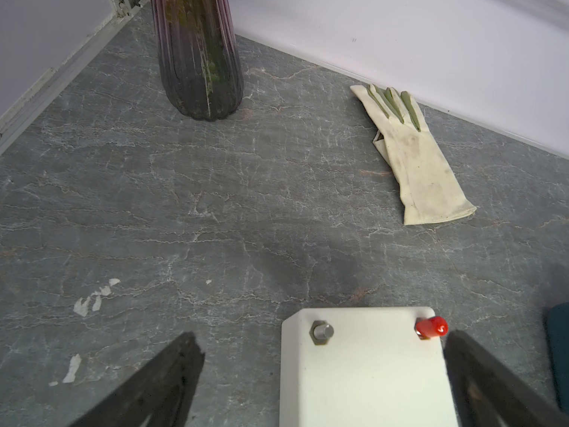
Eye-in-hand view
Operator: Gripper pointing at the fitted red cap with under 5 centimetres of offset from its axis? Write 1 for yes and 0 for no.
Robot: 0
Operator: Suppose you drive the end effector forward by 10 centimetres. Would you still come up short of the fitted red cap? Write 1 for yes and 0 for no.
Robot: 0
